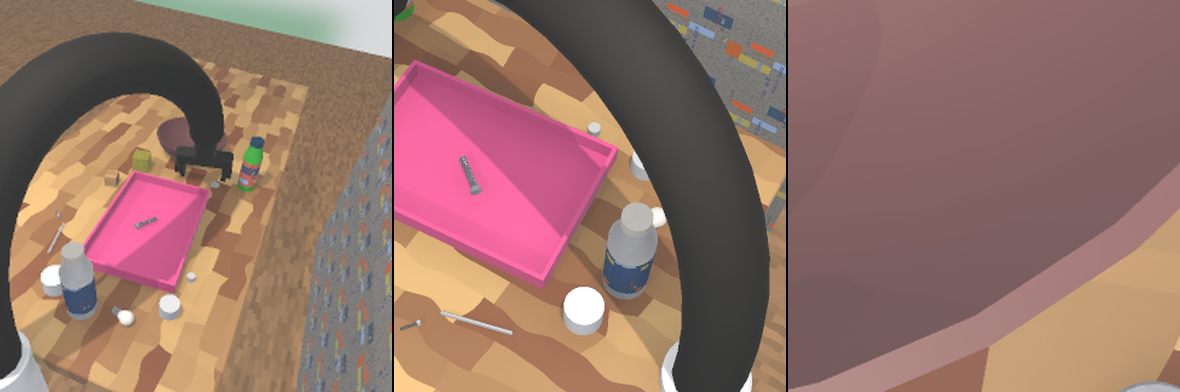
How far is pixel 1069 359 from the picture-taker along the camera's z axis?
4.91 inches

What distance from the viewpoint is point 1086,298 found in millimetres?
124

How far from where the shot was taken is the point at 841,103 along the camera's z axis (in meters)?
0.108

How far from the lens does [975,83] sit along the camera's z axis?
100mm

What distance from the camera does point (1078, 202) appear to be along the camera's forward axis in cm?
7.0

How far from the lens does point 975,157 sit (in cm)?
8.9

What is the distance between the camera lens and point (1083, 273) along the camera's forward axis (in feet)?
0.203
